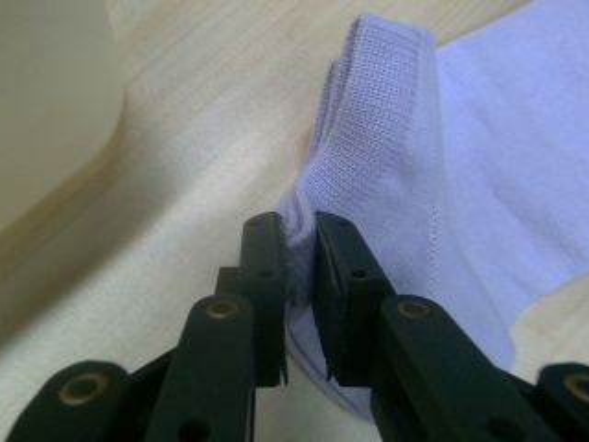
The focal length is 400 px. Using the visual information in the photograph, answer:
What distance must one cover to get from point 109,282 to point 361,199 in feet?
0.226

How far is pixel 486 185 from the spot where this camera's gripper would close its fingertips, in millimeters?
57

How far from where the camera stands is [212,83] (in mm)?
119

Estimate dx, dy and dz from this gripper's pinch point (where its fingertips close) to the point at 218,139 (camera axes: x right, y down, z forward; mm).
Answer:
(-22, -32, 2)

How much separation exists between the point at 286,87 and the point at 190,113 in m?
0.031

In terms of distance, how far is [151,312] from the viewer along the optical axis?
104 mm

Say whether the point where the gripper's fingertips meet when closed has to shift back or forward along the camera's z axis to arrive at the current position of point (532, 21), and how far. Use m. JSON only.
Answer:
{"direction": "forward", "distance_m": 0.036}

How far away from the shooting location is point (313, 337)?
0.095 meters

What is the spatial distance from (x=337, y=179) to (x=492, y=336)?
5.8cm

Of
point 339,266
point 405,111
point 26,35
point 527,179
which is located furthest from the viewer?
point 527,179

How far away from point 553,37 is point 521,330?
10.3cm

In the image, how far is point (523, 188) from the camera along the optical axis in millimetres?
123

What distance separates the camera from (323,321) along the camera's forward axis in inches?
3.41

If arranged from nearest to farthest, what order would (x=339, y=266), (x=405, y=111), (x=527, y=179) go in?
(x=339, y=266) < (x=405, y=111) < (x=527, y=179)

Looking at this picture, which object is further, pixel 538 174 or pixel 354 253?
pixel 538 174

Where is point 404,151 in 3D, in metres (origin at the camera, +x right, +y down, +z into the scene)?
(0.026, -0.017, 0.099)

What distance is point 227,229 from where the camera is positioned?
0.112 metres

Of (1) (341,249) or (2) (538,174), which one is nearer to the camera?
(1) (341,249)

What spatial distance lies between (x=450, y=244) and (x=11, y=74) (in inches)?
3.89

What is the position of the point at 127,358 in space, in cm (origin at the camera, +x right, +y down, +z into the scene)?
(-4.3, 3.6, 10.0)

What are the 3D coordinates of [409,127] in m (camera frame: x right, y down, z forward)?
(0.028, -0.023, 0.100)

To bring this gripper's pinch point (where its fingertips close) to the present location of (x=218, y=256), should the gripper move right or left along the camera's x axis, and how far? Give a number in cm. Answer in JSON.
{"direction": "left", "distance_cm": 2.0}

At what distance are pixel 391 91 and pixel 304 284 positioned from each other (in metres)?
0.051

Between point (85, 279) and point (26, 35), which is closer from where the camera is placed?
point (26, 35)

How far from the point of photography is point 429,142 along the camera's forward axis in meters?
0.103

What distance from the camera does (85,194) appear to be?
10.4 centimetres

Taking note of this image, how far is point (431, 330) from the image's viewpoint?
0.066m
